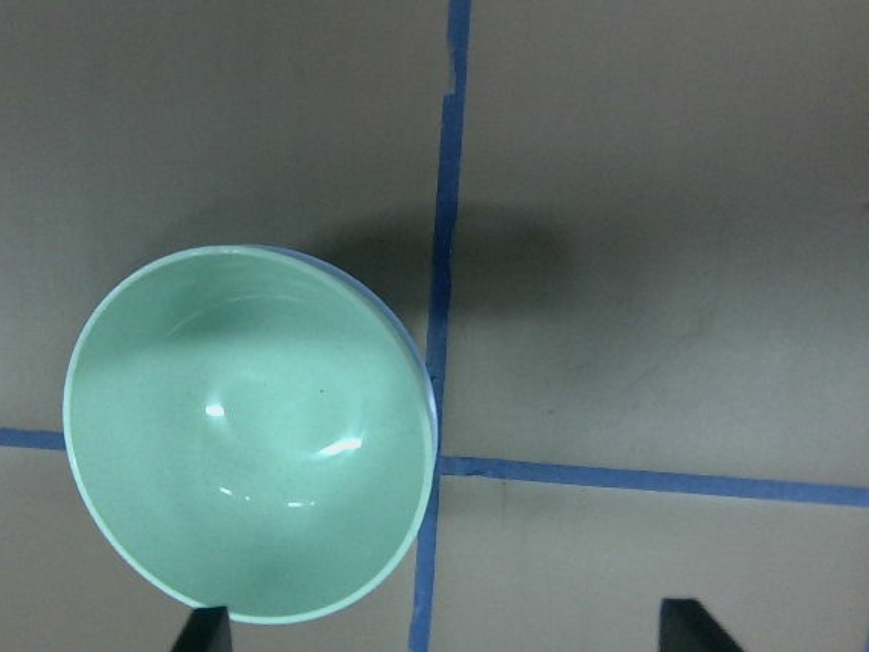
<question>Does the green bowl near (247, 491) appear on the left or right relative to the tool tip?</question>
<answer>left</answer>
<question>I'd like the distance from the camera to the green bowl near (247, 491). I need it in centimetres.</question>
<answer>34.3</answer>
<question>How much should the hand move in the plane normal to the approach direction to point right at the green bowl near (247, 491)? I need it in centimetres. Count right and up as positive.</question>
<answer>(-8.1, -2.4)</answer>
